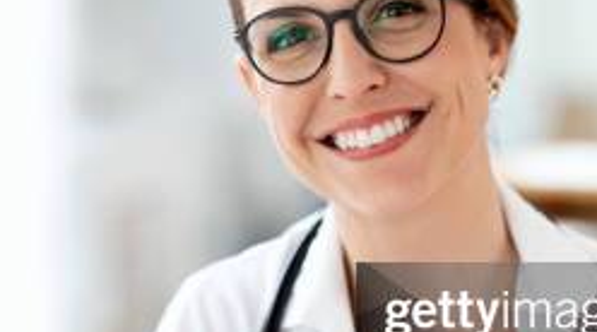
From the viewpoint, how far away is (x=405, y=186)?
87 centimetres

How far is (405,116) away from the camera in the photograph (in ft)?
2.80

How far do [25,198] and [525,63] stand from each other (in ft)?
4.52

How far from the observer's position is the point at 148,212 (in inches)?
122

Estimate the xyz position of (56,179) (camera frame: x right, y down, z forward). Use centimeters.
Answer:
(-55, 3, 275)

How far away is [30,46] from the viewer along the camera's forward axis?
8.87 ft

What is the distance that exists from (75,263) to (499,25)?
209 cm

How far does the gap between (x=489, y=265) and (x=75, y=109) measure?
79.7 inches

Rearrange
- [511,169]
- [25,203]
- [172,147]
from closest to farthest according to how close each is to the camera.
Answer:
[511,169]
[25,203]
[172,147]

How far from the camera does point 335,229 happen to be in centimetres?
95

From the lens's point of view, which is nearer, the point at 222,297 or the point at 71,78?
the point at 222,297

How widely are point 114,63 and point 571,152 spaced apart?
148cm

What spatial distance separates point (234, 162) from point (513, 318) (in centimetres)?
255

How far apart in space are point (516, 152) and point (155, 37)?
1.50m

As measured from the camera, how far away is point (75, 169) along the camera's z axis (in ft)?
9.26

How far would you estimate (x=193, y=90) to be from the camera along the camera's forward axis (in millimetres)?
3321

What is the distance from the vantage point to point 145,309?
293 centimetres

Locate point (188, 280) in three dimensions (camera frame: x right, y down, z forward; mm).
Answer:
(-91, 95, 998)

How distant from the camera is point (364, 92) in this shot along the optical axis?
84 centimetres

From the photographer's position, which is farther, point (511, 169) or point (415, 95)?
point (511, 169)

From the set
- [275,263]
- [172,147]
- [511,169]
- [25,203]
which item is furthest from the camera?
[172,147]

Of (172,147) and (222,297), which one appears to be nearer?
(222,297)

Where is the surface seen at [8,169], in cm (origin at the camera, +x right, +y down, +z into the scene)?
(-66, 1, 272)
